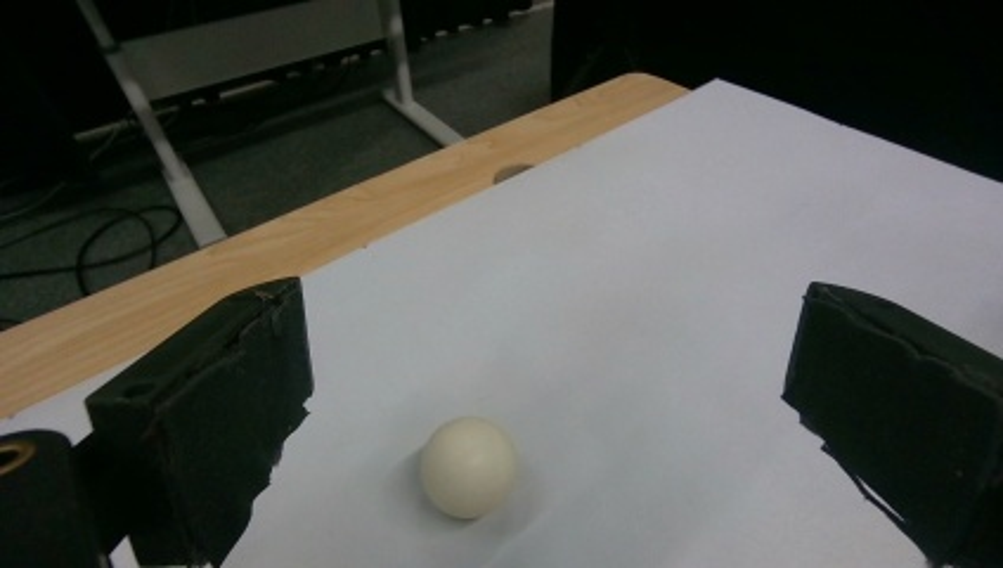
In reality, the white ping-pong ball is 3.8 centimetres wide.
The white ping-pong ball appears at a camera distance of 19.8 centimetres.
